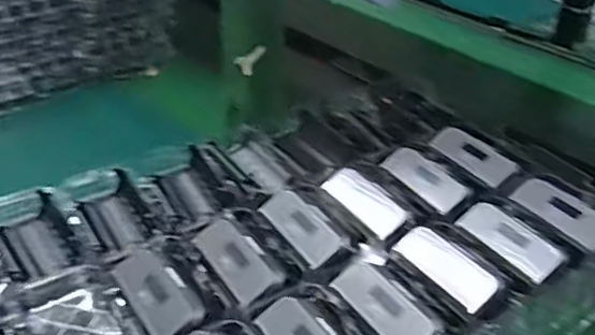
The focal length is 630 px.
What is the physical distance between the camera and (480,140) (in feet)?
1.834

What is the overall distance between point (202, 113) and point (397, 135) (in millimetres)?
479

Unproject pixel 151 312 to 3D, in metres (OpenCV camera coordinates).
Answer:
(-0.091, 0.091, 0.392)

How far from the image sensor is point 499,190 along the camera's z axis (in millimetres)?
506

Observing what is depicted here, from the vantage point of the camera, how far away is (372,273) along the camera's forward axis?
0.406 meters

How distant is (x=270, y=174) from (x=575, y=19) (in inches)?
29.11

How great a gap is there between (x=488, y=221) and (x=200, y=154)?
0.232m

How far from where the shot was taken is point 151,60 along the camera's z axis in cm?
91.3

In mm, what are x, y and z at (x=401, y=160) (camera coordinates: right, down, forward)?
(87, -6, 524)

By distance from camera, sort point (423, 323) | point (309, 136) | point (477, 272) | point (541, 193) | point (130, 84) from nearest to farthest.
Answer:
point (423, 323)
point (477, 272)
point (541, 193)
point (309, 136)
point (130, 84)

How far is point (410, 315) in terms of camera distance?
376 mm

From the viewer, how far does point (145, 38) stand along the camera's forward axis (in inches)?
35.03

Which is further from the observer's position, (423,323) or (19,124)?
(19,124)

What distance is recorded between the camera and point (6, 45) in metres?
0.770

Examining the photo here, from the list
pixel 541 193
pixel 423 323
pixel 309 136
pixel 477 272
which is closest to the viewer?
pixel 423 323

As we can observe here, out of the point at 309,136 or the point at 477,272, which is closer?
the point at 477,272

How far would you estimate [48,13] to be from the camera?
0.782 metres

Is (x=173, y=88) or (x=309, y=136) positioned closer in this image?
(x=309, y=136)

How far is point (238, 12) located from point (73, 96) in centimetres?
40.7

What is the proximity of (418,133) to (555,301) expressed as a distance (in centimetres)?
20.4

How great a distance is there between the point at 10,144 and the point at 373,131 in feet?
1.703

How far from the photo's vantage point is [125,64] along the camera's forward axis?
0.890 meters

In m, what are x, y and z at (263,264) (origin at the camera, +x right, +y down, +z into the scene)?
(-0.023, 0.065, 0.420)
